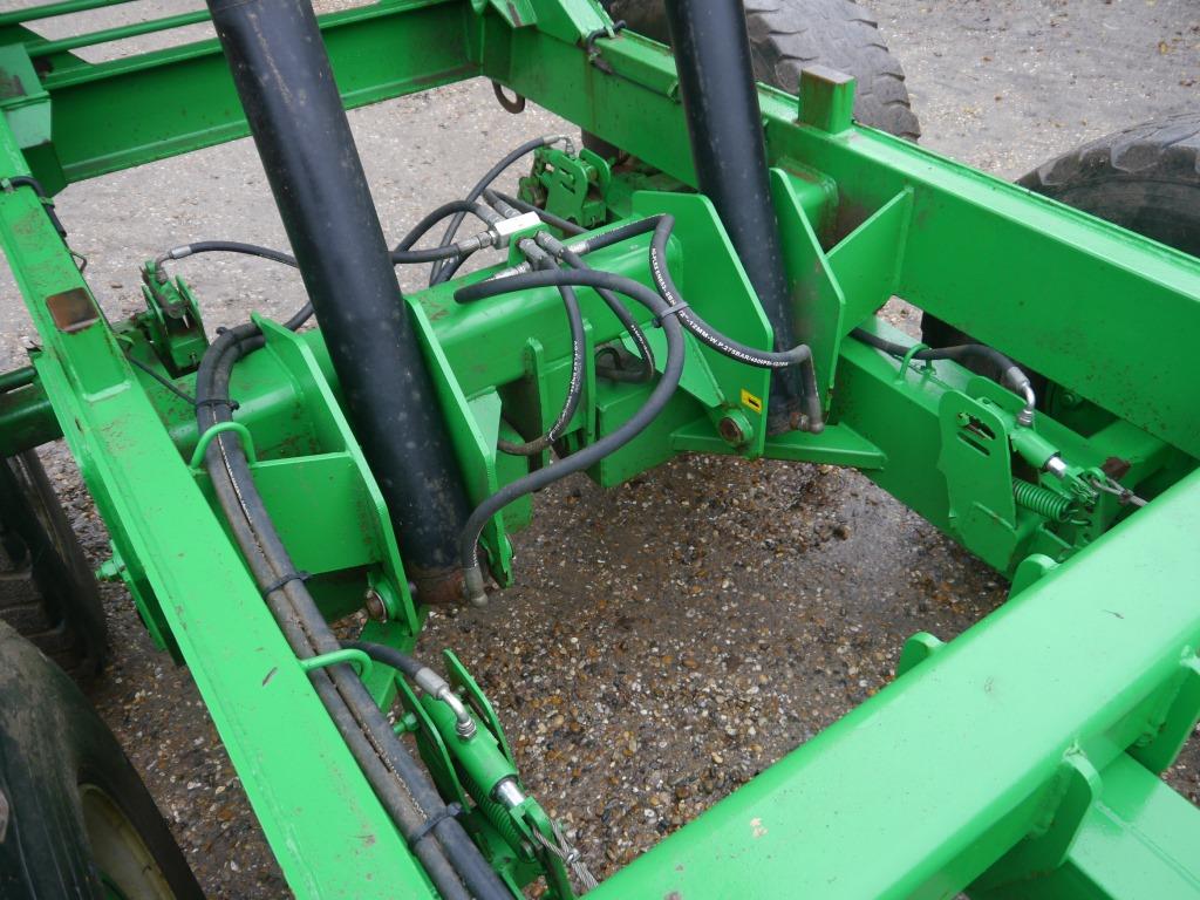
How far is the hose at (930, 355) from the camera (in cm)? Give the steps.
Edges: (855, 328), (1034, 420)
Actual size ≈ 31.2 cm
Size in the image = √((1034 − 855)² + (420 − 328)²) = 201 px
Focal length ≈ 970 px
Distance from the camera = focal length × actual size ÷ size in the image = 970 × 31.2 ÷ 201 = 150.6 cm
